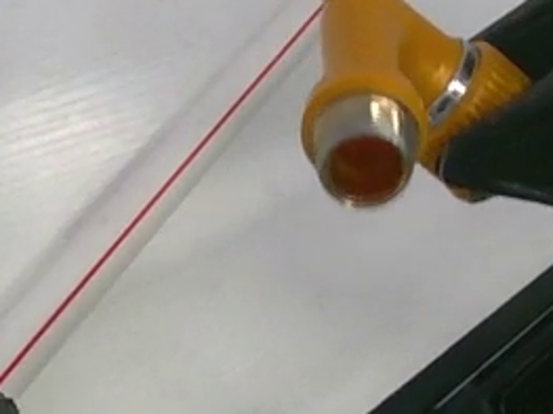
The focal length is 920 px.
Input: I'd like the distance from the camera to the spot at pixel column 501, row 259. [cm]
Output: 56.9
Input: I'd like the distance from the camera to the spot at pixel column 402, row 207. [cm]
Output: 52.2
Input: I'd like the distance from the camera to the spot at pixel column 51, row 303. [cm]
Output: 37.1
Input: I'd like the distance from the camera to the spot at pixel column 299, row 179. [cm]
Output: 47.6
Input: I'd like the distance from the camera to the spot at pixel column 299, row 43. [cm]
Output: 48.8
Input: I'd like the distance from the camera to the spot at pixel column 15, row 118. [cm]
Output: 38.9
